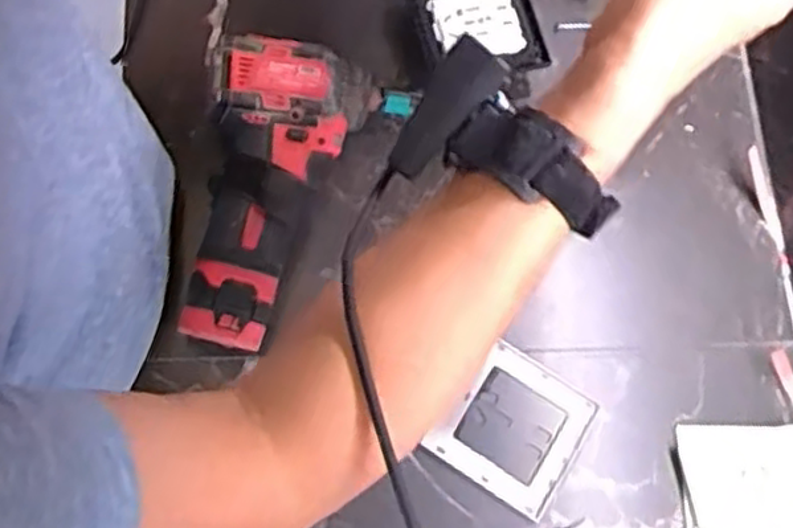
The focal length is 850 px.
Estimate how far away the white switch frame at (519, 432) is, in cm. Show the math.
Edge pixels: (423, 440), (540, 519)
Actual size ≈ 9.0 cm
Size in pixels = √((540 − 423)² + (519 − 440)²) = 141 px
Distance = focal length × actual size / size in pixels = 850 × 9.0 / 141 = 54.3 cm
